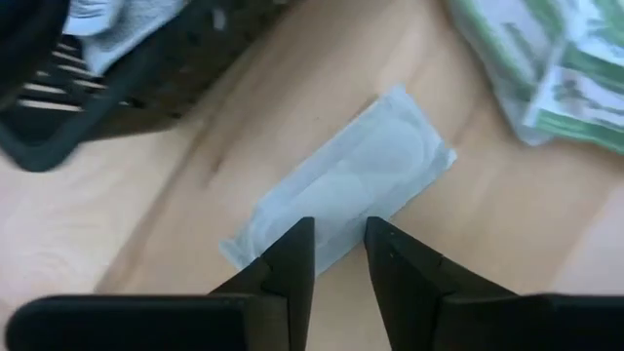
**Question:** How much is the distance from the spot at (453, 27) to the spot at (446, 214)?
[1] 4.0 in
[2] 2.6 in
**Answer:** [2]

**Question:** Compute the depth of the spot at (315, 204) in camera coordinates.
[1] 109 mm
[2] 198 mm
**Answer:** [1]

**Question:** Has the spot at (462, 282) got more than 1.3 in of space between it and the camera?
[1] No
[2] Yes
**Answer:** [2]

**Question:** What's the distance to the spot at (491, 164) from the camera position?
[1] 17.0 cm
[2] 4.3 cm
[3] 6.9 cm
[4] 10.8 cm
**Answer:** [4]

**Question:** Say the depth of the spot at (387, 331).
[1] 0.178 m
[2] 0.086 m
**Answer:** [2]

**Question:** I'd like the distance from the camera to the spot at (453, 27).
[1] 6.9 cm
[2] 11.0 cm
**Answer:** [2]

